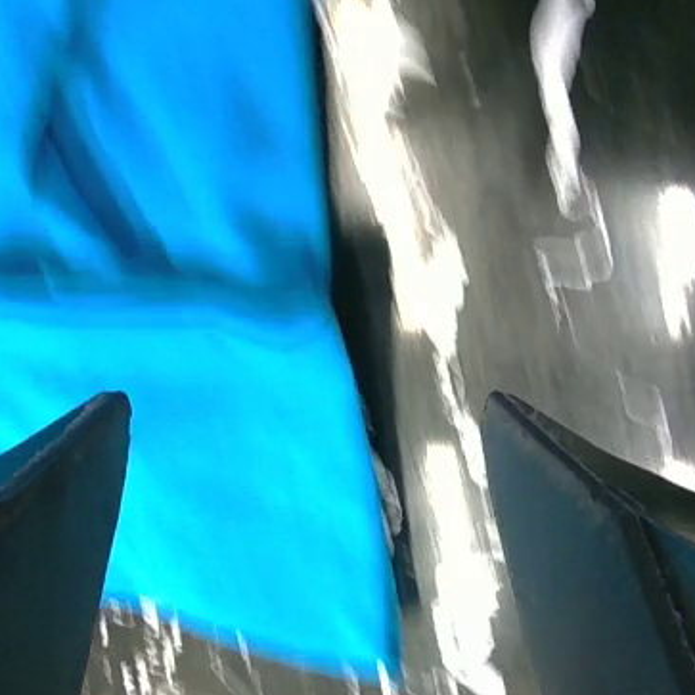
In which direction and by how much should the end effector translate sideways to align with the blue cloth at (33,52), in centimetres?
8 centimetres left

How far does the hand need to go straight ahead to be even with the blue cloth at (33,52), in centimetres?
11 centimetres

